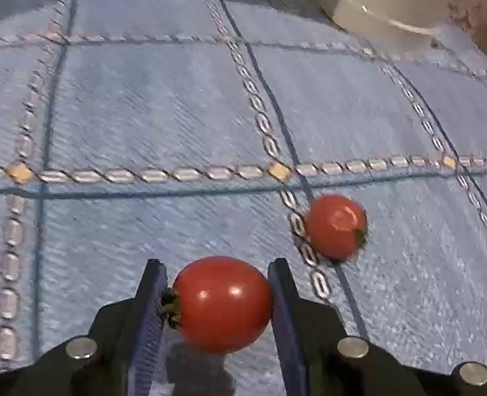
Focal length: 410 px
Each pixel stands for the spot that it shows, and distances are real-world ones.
A straight line from pixel x=279, y=374 to pixel x=363, y=45 would be 29 cm long.
Pixel x=46, y=240 and pixel x=426, y=22 sit about 37 cm from each other.
For pixel x=426, y=22 versus pixel x=270, y=54, the deeper object is pixel x=426, y=22.
Relative to the camera, pixel x=354, y=213 sits at a depth of 17 cm.
From the camera's viewpoint, the closer of pixel x=363, y=45 and pixel x=279, y=374 is pixel x=279, y=374.
Measured from the camera, the closer of pixel x=179, y=394 and pixel x=46, y=240 is pixel x=179, y=394.
A straight line from pixel x=354, y=213 to pixel x=179, y=394 would be 10 cm long.
